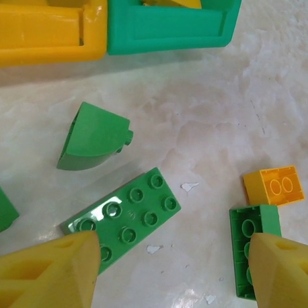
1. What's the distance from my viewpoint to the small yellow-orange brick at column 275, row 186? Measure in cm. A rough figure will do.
About 22 cm
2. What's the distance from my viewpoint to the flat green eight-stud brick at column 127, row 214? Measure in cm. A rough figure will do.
About 15 cm
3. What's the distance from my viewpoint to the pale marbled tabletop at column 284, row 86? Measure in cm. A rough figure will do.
About 31 cm
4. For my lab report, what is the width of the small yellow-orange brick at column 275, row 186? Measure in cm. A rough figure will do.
About 3 cm
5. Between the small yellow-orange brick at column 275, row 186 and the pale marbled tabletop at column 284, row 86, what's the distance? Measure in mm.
About 147 mm
